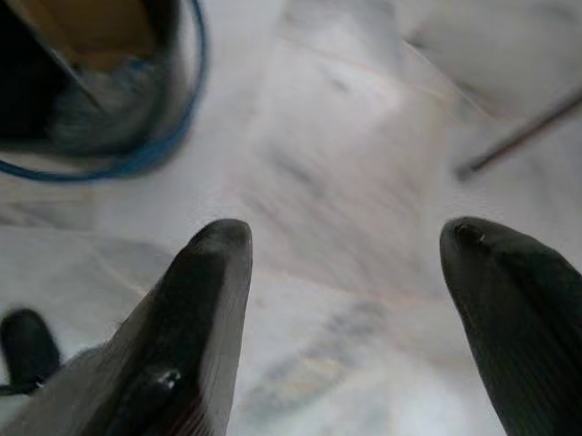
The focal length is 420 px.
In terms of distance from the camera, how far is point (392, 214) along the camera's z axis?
696mm

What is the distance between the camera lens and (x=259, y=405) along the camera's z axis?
64.2 cm

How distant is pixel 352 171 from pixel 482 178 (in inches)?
10.02

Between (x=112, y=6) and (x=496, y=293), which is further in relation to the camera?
(x=112, y=6)

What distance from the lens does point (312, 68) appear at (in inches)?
28.34

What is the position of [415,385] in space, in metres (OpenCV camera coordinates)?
(0.195, 0.264, 0.668)

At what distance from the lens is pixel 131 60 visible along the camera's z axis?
2.020 ft

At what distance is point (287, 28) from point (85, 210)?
1.505 ft

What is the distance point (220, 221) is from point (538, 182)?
87.4 cm

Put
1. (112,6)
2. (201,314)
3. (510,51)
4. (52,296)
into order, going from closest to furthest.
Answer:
(201,314) → (112,6) → (52,296) → (510,51)

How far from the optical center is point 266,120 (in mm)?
692

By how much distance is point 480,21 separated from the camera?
0.83 metres

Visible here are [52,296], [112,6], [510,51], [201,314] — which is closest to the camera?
[201,314]

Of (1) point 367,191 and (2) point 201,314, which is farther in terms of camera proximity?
(1) point 367,191

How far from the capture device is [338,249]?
0.68 metres

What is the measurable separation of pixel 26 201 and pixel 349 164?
20.28 inches

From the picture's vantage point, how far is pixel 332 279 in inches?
26.42

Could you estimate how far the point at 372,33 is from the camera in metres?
0.78

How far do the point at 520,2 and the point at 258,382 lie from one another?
0.89m

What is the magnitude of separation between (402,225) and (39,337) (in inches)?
23.01

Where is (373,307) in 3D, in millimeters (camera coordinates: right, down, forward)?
(131, 142, 673)

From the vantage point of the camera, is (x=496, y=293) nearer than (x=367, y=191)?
Yes

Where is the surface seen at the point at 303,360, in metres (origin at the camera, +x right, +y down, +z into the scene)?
(0.018, 0.220, 0.654)
